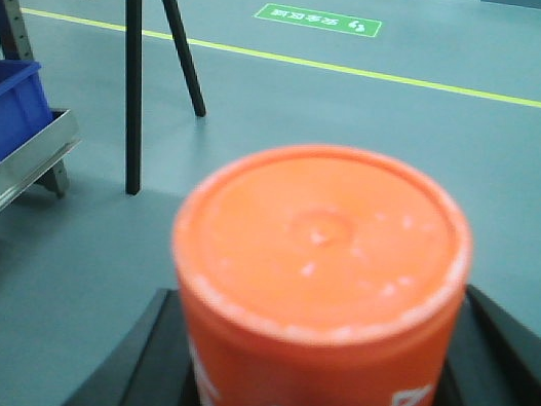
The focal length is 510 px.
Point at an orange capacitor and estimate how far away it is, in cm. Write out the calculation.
Location: (320, 261)
Edges: (180, 295), (464, 295)
Apparent size = 464 - 180 = 284 px
Actual size: about 4.5 cm
Distance = focal length * actual size / apparent size = 510 * 4.5 / 284 = 8.1 cm
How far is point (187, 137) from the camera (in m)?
1.950
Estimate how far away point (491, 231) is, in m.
1.587
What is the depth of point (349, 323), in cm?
7.3
